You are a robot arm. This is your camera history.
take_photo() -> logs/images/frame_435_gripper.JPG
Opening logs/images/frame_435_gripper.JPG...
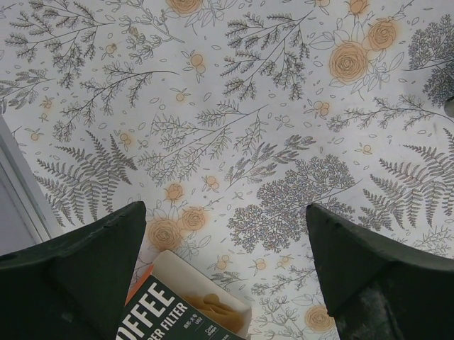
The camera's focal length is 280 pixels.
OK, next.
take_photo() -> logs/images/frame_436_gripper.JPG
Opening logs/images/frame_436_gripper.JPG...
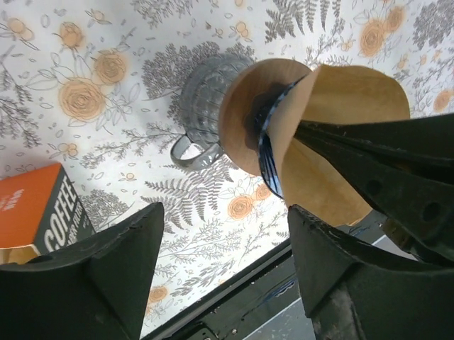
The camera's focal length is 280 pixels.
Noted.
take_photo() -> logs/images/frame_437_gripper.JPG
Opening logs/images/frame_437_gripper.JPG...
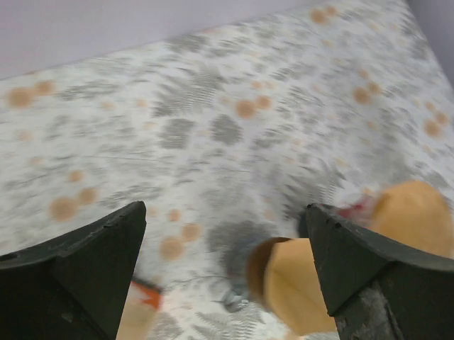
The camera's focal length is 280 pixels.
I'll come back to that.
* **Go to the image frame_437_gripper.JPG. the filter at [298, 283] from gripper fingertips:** 20.0 cm
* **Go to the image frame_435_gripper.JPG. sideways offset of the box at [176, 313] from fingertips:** 5.0 cm left
